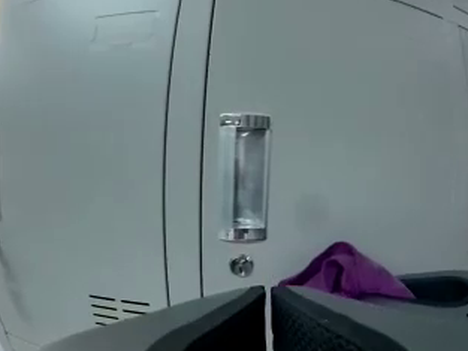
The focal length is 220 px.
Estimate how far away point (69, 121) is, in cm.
16.4
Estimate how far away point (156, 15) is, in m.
0.166
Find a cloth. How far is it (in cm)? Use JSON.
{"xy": [349, 272], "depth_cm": 17.5}
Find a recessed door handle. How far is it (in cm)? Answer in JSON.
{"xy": [244, 176], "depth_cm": 18.3}
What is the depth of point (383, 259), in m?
0.201
